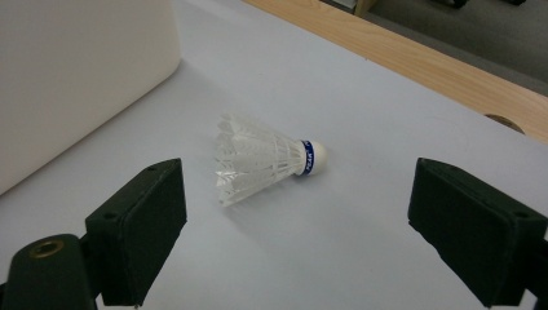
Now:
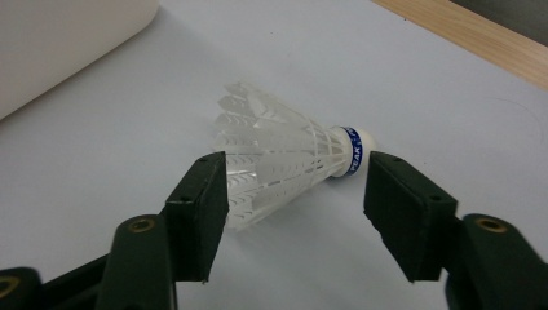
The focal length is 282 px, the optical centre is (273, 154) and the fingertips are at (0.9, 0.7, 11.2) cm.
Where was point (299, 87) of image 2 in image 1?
[278, 112]
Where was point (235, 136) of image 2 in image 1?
[230, 148]
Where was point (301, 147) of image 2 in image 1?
[265, 154]
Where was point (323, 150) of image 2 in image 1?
[283, 155]
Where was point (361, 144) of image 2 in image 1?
[313, 151]
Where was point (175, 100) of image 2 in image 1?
[189, 125]
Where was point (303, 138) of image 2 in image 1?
[266, 148]
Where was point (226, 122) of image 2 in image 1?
[224, 138]
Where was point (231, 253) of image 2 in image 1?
[224, 228]
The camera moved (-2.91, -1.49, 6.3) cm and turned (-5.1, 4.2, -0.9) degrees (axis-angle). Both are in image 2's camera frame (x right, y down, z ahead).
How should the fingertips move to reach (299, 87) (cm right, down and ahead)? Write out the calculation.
In image 1: (278, 112)
Lens distortion: small
Without the rotation = (278, 112) rotated by (5.1, -4.2, 0.9) degrees = (258, 86)
Disparity in x = 258 − 299 = -41 px
Pixels from centre = 258 − 273 = -15 px
Depth = (focal length × move right − pixels from centre × move ahead) / disparity = (282 × (-2.91) − (-15) × 6.3) / (-41) = (-820.62 − (-94.5)) / (-41) = -726.12 / (-41) = 17.7 cm
Right of the camera = (x − centre x) × depth / focal length = (299 − 273) × 17.7 / 282 = 1.6 cm
Down from the camera = (y − centre y) × depth / focal length = (87 − 154) × 17.7 / 282 = -4.2 cm
From the fingertips = (right, down, depth) − fingertips = (1.6, -4.2, 17.7) − (0.9, 0.7, 11.2) = (0.7, -4.9, 6.5) cm
Between the fingers? no
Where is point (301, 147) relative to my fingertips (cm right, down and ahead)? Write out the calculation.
In image 1: (265, 154)
Lens distortion: small
Without the rotation = (265, 154) rotated by (5.1, -4.2, 0.9) degrees = (244, 128)
Disparity in x = 244 − 301 = -57 px
Pixels from centre = 244 − 273 = -29 px
Depth = (focal length × move right − pixels from centre × move ahead) / disparity = (282 × (-2.91) − (-29) × 6.3) / (-57) = (-820.62 − (-182.7)) / (-57) = -637.92 / (-57) = 11.2 cm
Right of the camera = (x − centre x) × depth / focal length = (301 − 273) × 11.2 / 282 = 1.1 cm
Down from the camera = (y − centre y) × depth / focal length = (147 − 154) × 11.2 / 282 = -0.3 cm
From the fingertips = (right, down, depth) − fingertips = (1.1, -0.3, 11.2) − (0.9, 0.7, 11.2) = (0.2, -1.0, 0.0) cm
Between the fingers? yes
